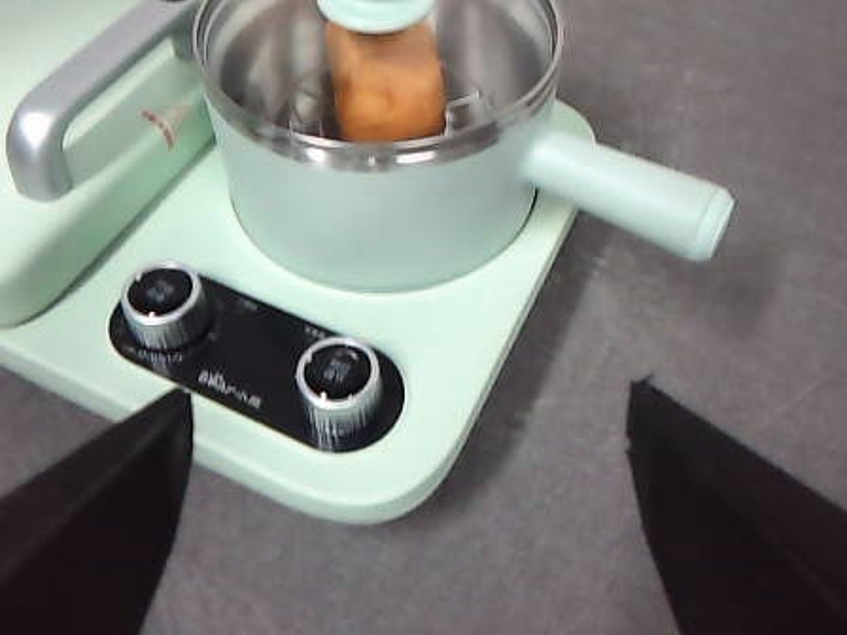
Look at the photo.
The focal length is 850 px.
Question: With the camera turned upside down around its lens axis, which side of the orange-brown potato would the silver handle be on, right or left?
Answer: Right

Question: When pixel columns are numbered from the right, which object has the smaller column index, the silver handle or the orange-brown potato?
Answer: The orange-brown potato

